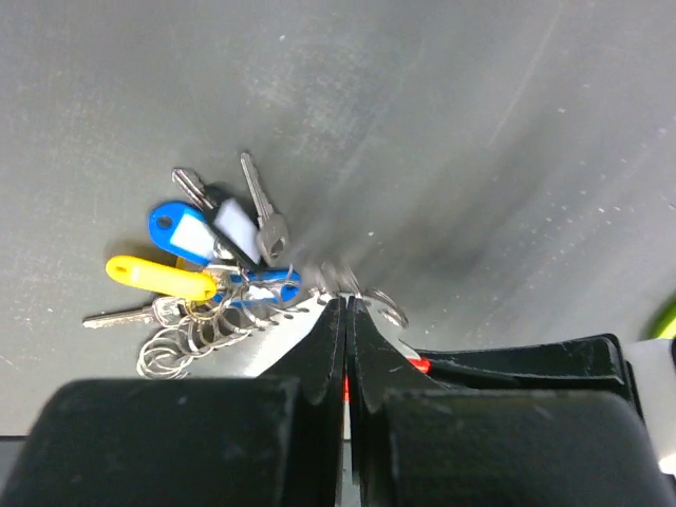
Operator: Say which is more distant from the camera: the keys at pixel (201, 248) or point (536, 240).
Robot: point (536, 240)
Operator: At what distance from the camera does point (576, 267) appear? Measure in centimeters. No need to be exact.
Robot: 32 cm
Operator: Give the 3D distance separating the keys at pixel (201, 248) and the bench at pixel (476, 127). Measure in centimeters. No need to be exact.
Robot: 15 cm
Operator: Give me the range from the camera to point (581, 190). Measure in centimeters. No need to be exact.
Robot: 27 cm
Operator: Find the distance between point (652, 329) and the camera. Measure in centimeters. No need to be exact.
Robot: 44 cm
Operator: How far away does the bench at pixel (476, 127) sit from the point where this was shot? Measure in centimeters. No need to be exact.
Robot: 21 cm
